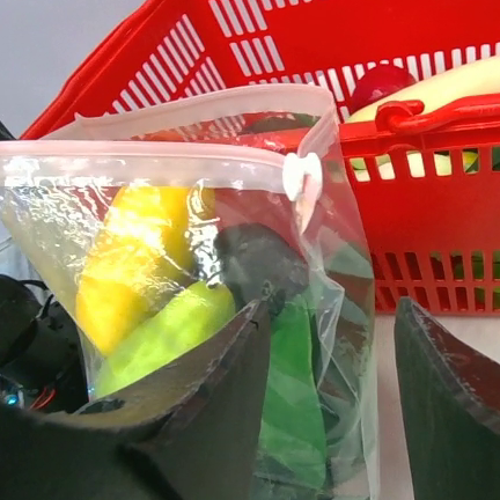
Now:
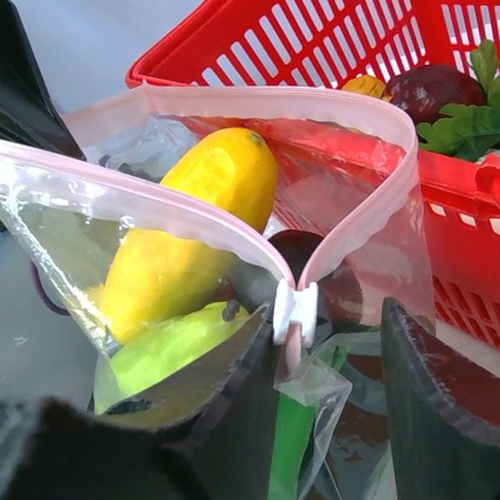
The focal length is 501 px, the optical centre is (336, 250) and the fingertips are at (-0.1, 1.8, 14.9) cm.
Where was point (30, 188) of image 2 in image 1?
[46, 174]
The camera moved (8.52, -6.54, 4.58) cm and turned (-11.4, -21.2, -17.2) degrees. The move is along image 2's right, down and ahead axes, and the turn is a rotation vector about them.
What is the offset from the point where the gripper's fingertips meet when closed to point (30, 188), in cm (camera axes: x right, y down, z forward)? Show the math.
In image 1: (46, 174)
Lens distortion: small
Without the rotation = (46, 174) rotated by (11.4, 21.2, 17.2) degrees = (292, 31)
Shift in x = 292 - 30 = 262 px
Pixels from centre = 292 - 336 = -44 px
Depth = (focal length · move right - pixels from centre · move ahead) / shift = (501 · 8.52 - (-44) · 4.58) / 262 = (4268.52 - (-201.52)) / 262 = 4470.04 / 262 = 17.1 cm
Right of the camera ≈ -10.6 cm
Down from the camera ≈ -2.2 cm
From the fingertips = (right, down, depth) - fingertips = (-10.6, -2.2, 17.1) - (-0.1, 1.8, 14.9) = (-10.5, -4.0, 2.2) cm
Is that point where the fingertips would close? no
